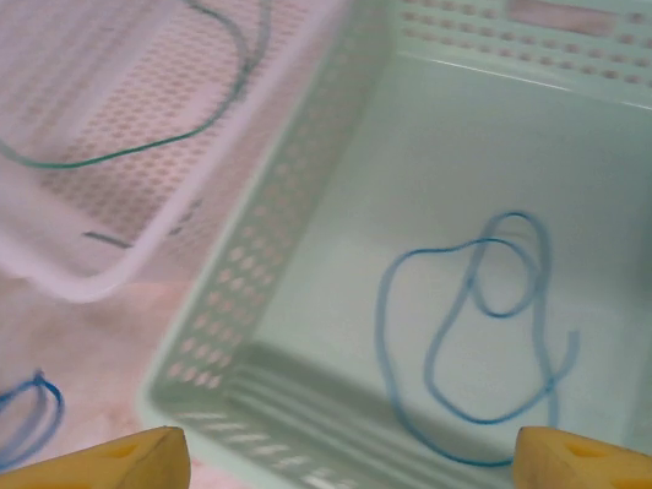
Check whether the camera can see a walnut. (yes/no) no
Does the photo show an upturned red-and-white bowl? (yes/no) no
depth from camera for pixel (449, 380)
Roughly is fine. approx. 29 centimetres
From where the camera sits, does pixel (123, 26) lie nearer than pixel (75, 231)? (yes/no) no
The pale green basket at (325, 178) to pixel (455, 319), how far? Roughly is fine. approx. 14 centimetres
